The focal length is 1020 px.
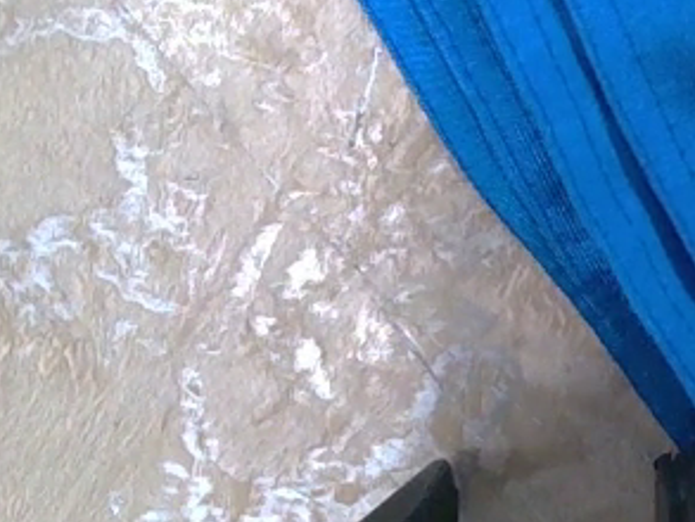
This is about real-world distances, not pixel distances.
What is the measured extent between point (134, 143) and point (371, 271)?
0.037 metres

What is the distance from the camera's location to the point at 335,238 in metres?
0.150

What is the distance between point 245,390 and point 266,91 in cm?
4.3

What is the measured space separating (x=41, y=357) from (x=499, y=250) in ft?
0.224

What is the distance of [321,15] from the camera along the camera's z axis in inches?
5.75

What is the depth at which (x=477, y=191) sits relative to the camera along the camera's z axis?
0.461 feet

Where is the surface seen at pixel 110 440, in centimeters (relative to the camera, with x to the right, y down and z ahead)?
(-3.3, 2.7, 16.3)

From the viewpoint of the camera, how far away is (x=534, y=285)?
144 mm

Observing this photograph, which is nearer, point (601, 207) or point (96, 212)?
point (601, 207)

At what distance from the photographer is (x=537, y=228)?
0.450ft

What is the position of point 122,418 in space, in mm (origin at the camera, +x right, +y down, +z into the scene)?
(-31, 23, 162)

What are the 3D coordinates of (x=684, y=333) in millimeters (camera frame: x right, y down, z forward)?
(45, 10, 132)

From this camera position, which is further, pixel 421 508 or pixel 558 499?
pixel 558 499

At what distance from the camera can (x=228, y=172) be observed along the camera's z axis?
15.2 centimetres

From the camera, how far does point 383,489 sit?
154 mm

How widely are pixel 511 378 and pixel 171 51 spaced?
6.5 cm

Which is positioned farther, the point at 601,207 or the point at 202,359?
the point at 202,359

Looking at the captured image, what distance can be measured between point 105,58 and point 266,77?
0.022 meters

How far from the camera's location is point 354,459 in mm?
155

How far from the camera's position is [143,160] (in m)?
0.155
